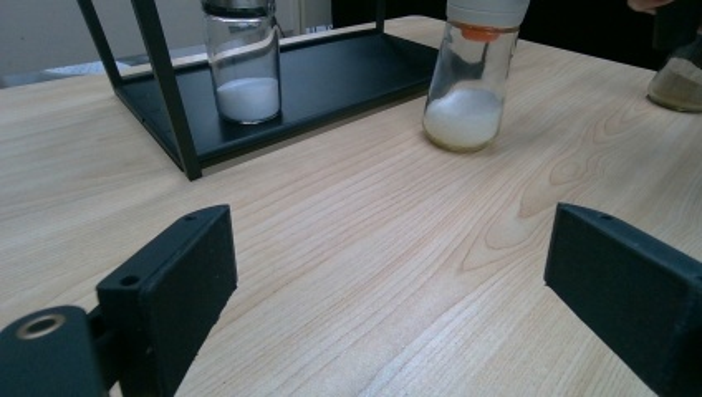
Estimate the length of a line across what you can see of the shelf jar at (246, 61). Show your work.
True size ≈ 5.7 cm
Opposite edges: (209, 63), (278, 61)
Size in pixels = √((278 - 209)² + (63 - 61)²) = 69 px
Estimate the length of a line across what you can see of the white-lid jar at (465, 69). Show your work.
True size ≈ 5.5 cm
Opposite edges: (436, 62), (505, 79)
Size in pixels = √((505 - 436)² + (79 - 62)²) = 71 px
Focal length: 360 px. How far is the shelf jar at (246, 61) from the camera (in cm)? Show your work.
Depth = focal length × true size / size in pixels = 360 × 5.7 / 69 = 29.7 cm
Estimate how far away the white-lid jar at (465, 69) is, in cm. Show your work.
Depth = focal length × true size / size in pixels = 360 × 5.5 / 71 = 27.9 cm
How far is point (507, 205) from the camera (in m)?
0.254
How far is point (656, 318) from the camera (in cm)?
6.5
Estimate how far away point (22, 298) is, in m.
0.180
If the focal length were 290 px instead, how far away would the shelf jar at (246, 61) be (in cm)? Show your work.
Depth = focal length × true size / size in pixels = 290 × 5.7 / 69 = 24.0 cm
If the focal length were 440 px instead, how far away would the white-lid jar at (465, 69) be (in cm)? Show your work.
Depth = focal length × true size / size in pixels = 440 × 5.5 / 71 = 34.1 cm
